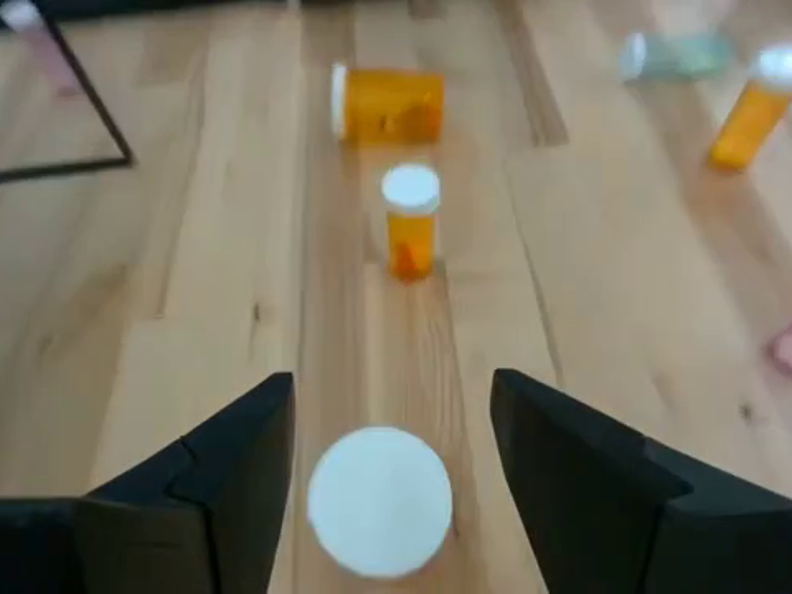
With the gripper opened to 0.7 inches, will the orange bottle seen at column 388, row 101 fit between the fingers?
No
real length of the orange bottle seen at column 388, row 101? [inches]
Best guess, 2.7 inches.
How far from the camera would you say the orange bottle seen at column 388, row 101 is? [inches]
Depth: 13.0 inches.
